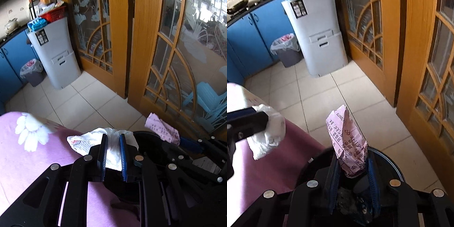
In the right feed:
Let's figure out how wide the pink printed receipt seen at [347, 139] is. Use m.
The pink printed receipt seen at [347, 139]: about 0.026 metres.
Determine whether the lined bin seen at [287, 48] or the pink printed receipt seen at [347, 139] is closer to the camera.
The pink printed receipt is closer.
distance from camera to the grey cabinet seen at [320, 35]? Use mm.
I'd say 902 millimetres.
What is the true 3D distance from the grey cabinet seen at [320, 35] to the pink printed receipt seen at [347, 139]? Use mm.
Around 1029 millimetres.
